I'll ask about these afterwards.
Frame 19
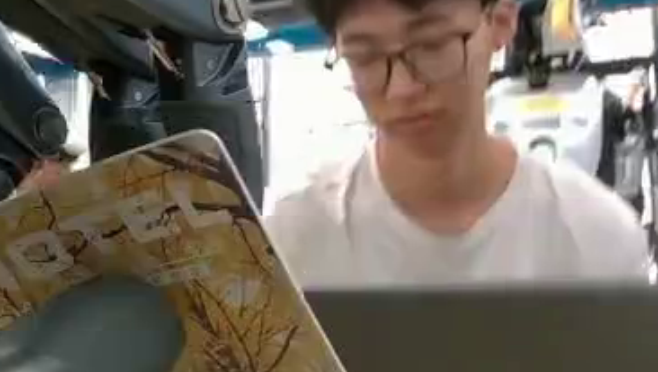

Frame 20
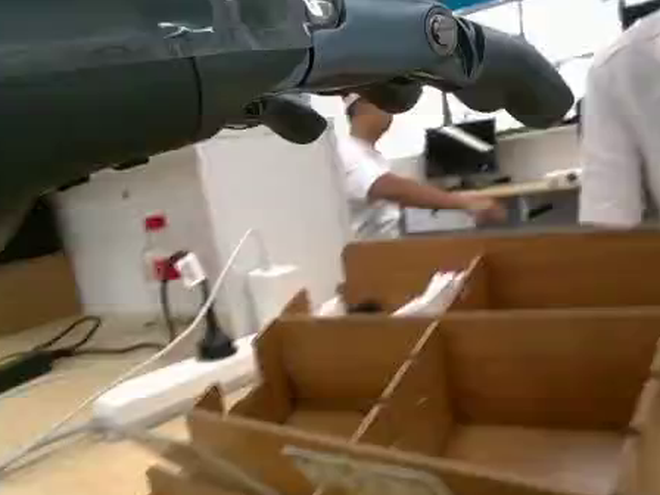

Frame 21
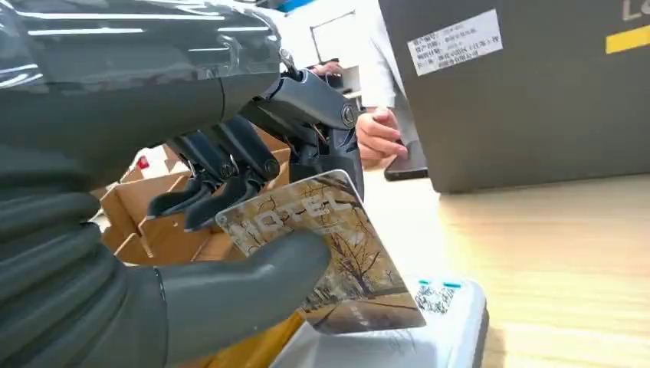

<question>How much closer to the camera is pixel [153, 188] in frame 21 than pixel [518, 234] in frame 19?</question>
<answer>50.4 cm</answer>
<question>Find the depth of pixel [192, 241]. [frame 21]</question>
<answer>24.2 cm</answer>
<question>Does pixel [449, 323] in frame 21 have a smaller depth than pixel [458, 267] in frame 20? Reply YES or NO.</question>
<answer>YES</answer>
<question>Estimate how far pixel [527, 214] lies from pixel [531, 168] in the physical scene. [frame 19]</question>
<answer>5.1 cm</answer>
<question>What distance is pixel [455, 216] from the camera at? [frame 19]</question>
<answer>78.0 cm</answer>
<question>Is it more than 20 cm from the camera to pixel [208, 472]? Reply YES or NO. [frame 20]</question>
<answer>YES</answer>
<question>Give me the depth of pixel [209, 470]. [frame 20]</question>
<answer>25.0 cm</answer>
